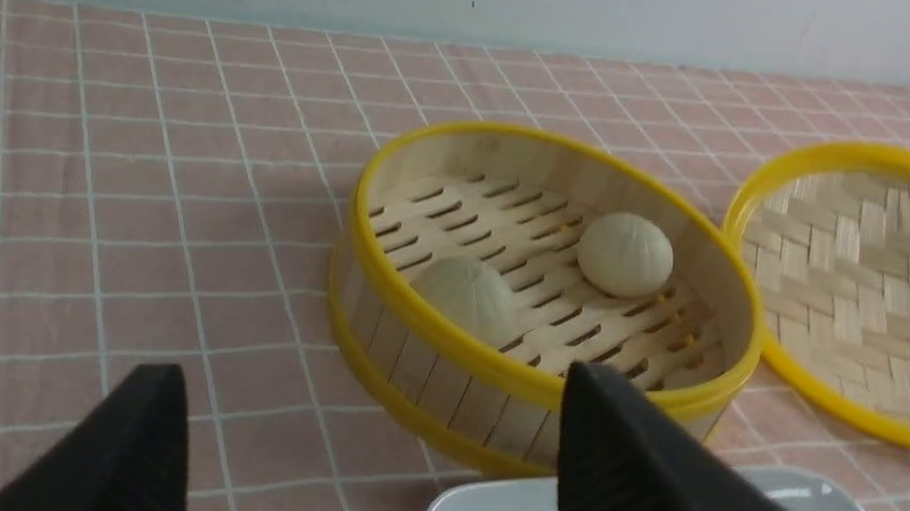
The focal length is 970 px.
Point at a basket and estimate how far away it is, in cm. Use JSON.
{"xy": [490, 190], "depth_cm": 60.5}
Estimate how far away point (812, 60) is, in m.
1.002
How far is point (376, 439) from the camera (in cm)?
45.5
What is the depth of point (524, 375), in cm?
42.8
